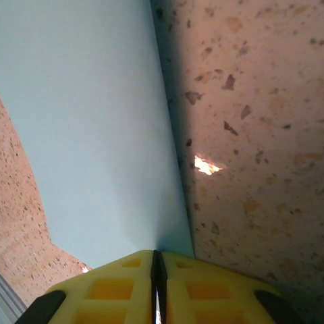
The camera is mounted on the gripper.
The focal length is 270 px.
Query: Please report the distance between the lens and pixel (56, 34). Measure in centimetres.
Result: That's 8.8 cm.
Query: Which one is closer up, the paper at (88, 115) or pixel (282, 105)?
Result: It looks like pixel (282, 105) is nearer.
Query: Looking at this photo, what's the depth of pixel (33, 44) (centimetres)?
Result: Looks like 9.9 cm.
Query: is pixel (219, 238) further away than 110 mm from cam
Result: no
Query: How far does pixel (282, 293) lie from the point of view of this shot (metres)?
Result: Somewhere near 0.066 m.
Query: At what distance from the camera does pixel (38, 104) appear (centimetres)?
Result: I'd say 11.0 cm.
